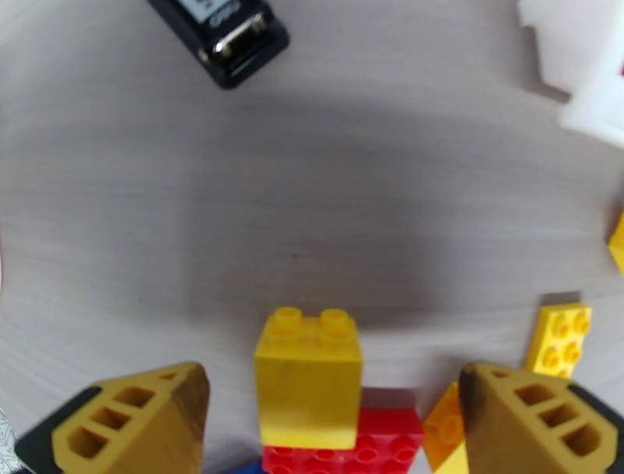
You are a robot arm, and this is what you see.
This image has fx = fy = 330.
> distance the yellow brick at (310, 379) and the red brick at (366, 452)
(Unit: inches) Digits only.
2.1
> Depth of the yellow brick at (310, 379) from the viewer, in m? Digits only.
0.085
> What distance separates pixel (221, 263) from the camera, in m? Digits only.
0.113
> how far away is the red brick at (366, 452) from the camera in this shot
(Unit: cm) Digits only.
10.3
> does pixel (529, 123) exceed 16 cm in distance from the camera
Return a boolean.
false
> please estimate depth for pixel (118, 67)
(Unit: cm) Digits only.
10.2
